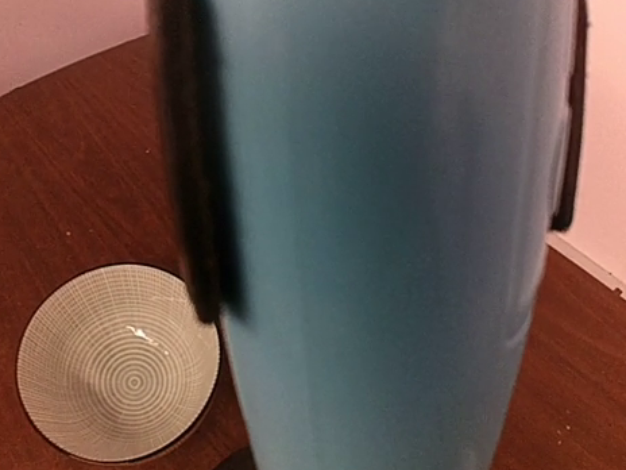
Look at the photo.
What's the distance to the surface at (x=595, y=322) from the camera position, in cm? Depth: 31.1 centimeters.
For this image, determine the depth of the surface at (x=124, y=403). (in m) The camera is 0.234 meters from the surface at (x=124, y=403).
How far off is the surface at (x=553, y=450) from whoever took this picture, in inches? Somewhere near 9.5 inches.
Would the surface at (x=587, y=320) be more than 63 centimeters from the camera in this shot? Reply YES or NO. NO
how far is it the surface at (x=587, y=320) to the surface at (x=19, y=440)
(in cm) I get 41.1 centimeters.
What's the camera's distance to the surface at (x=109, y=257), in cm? Around 31.9 centimeters.
